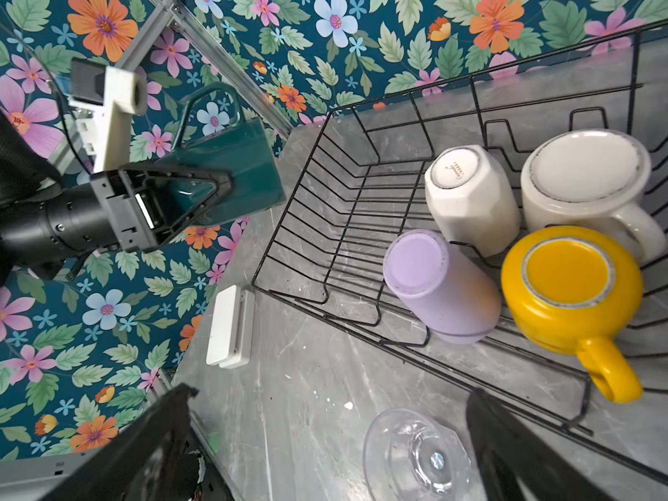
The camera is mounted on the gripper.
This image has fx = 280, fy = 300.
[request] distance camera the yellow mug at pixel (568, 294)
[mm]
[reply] 195
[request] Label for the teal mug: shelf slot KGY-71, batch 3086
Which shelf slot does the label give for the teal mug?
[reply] KGY-71
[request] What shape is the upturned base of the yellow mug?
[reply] The base of the yellow mug is round.
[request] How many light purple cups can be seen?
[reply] One
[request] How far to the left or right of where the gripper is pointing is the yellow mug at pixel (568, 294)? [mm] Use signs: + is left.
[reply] -171
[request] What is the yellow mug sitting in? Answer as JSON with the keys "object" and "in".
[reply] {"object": "yellow mug", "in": "black wire rack"}
